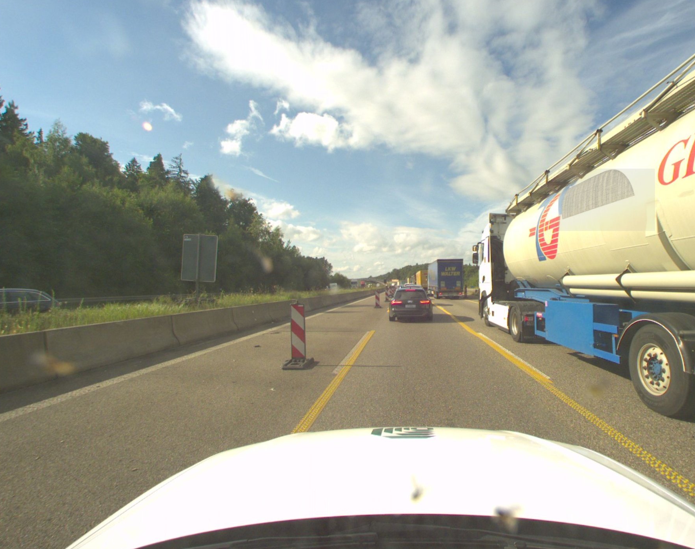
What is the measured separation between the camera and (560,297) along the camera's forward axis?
25.0ft

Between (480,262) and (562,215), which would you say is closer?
(562,215)

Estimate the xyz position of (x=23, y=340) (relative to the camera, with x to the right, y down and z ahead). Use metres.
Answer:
(-5.16, 1.08, 6.93)

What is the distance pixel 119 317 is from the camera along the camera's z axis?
932 cm

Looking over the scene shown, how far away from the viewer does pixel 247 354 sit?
8999mm

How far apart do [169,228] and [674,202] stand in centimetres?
4964

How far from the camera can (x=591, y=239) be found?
543cm

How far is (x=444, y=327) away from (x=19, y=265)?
30.4m

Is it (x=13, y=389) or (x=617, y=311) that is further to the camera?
(x=13, y=389)

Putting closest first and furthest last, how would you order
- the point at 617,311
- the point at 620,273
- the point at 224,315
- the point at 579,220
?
the point at 620,273 → the point at 617,311 → the point at 579,220 → the point at 224,315

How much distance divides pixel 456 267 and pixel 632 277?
32780 mm

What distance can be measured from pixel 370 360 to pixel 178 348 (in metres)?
5.45

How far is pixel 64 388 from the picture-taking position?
252 inches

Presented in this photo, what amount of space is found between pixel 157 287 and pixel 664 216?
4927cm

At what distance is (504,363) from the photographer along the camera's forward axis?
682 centimetres

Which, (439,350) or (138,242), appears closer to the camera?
(439,350)

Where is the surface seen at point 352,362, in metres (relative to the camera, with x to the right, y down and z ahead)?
(0.15, 1.74, 7.56)

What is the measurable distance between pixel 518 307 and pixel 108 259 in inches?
1529

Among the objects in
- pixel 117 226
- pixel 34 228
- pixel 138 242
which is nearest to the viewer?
pixel 34 228

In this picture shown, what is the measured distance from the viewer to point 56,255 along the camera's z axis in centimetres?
3351

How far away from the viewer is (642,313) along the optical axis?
16.5 feet

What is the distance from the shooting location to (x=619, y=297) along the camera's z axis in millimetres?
5255

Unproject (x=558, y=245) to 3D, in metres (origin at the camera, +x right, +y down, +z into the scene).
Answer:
(3.94, -0.53, 6.58)
